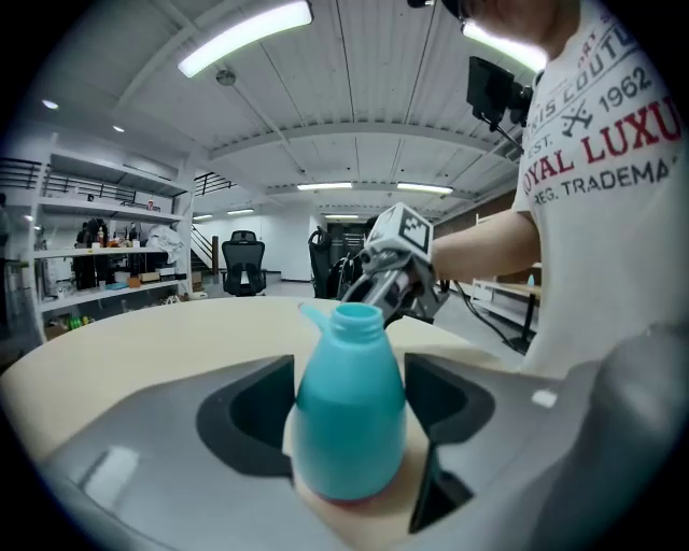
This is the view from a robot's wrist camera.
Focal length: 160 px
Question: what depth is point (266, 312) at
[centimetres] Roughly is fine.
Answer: 46 cm

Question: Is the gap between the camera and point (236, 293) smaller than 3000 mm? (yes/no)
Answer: yes

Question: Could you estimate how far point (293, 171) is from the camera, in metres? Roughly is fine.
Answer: 3.17 m

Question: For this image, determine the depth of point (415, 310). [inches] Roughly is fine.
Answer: 9 in

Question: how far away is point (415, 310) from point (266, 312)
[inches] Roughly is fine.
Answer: 17 in

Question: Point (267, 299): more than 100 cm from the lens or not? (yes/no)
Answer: no

